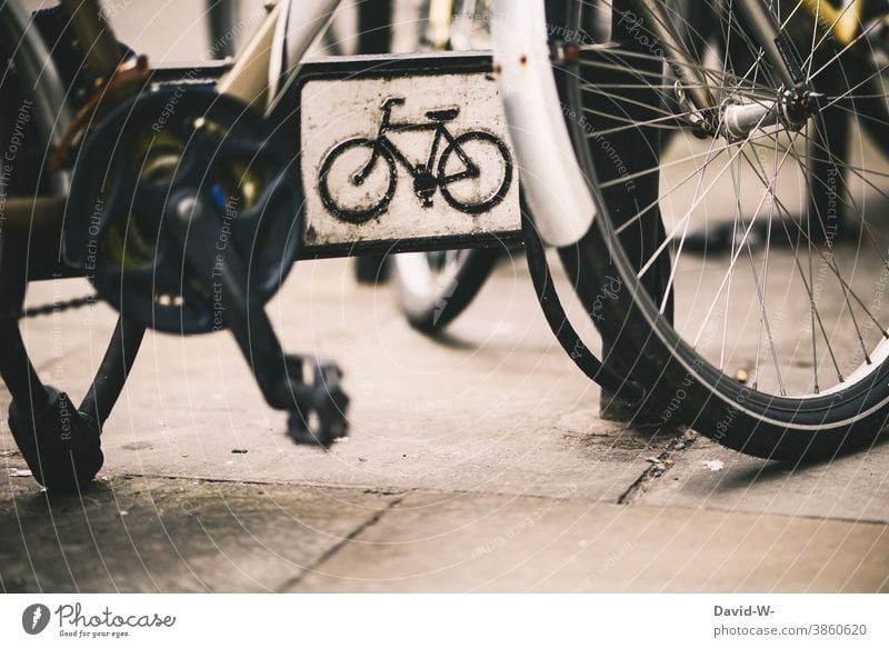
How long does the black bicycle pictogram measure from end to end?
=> 0.18 m
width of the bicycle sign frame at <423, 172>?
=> 0.24 m
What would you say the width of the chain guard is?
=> 0.20 m
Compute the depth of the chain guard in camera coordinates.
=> 1.43 m
